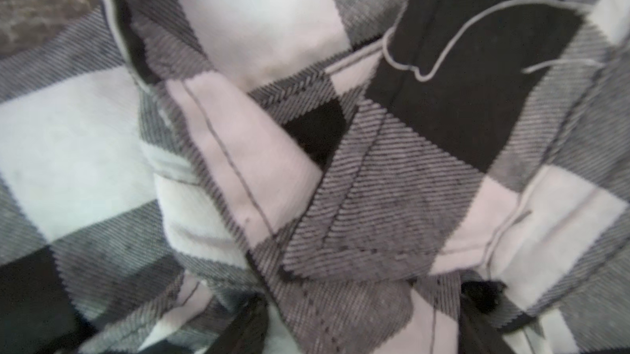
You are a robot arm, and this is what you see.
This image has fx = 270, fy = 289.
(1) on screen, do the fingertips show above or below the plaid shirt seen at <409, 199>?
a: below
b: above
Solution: a
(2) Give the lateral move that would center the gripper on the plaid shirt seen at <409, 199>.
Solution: Right: 1.5 centimetres
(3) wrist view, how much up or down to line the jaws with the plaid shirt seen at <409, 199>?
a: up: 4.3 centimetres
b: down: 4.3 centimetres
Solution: a
